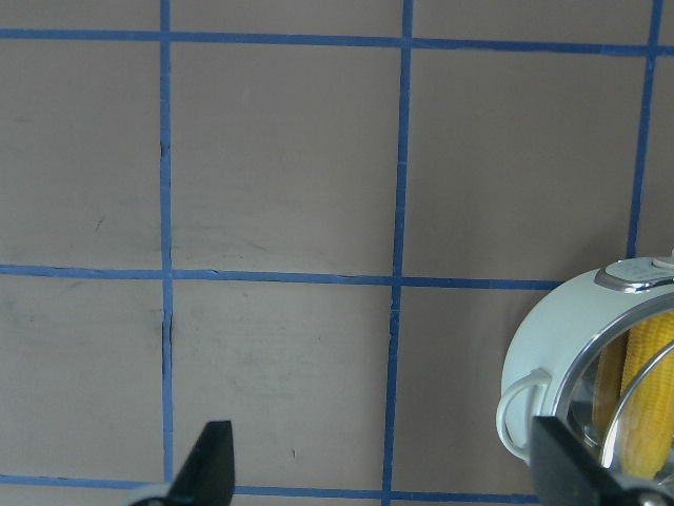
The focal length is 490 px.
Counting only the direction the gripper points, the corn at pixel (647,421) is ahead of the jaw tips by 0.260 m.
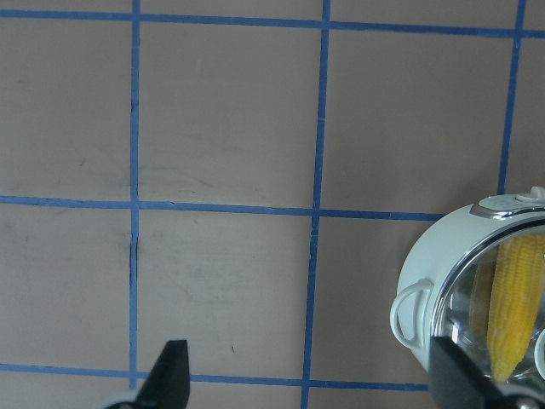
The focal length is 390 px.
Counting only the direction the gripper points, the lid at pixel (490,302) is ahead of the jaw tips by 0.299 m.
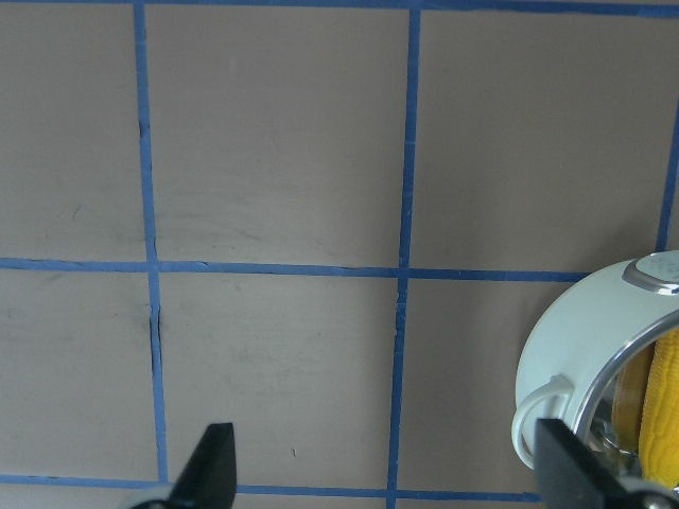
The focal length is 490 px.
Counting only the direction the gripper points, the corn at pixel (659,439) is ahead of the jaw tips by 0.237 m.
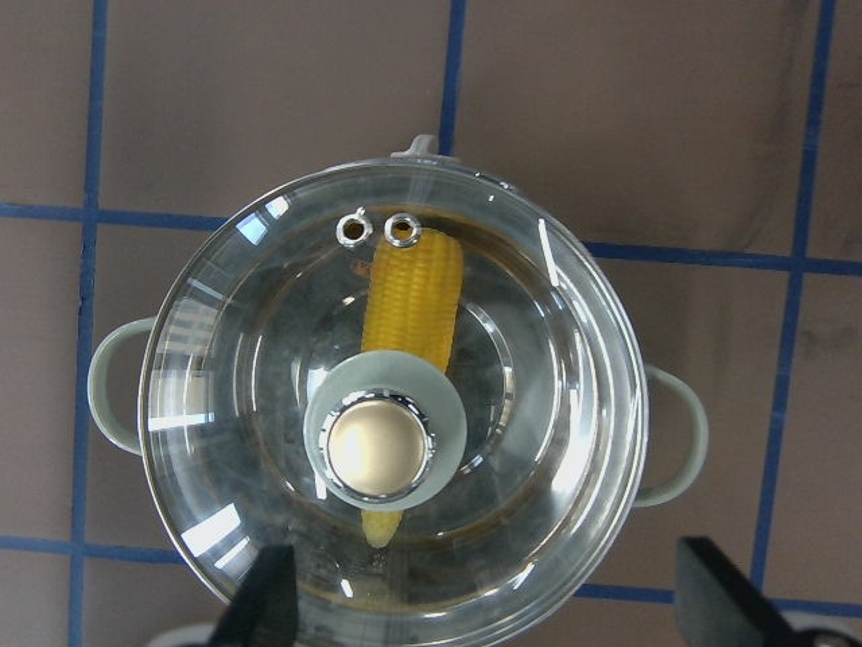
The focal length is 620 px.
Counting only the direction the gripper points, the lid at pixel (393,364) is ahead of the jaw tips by 0.103 m.
